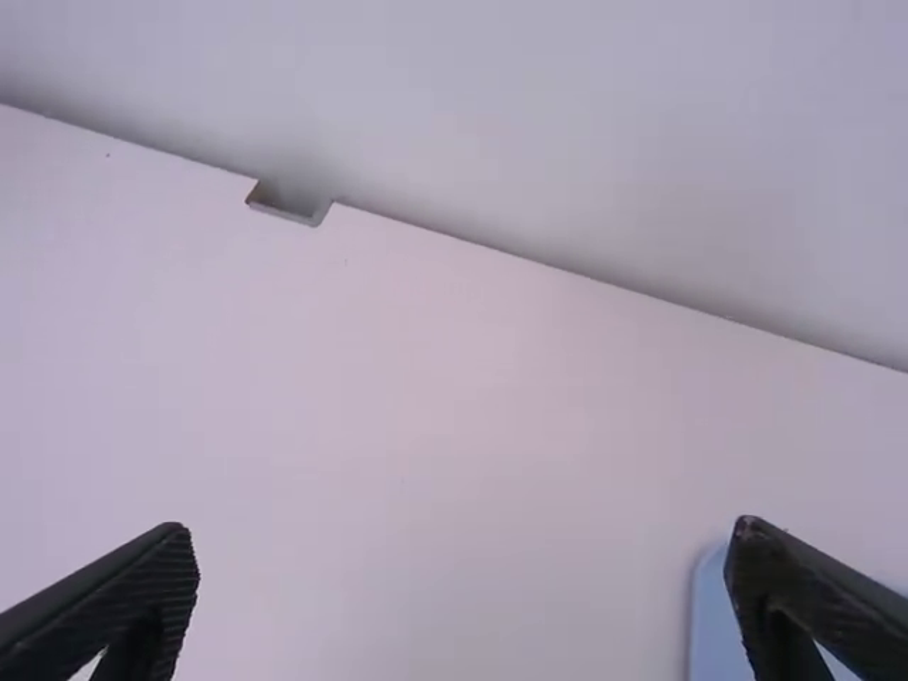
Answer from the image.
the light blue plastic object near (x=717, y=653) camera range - 0.314 m.
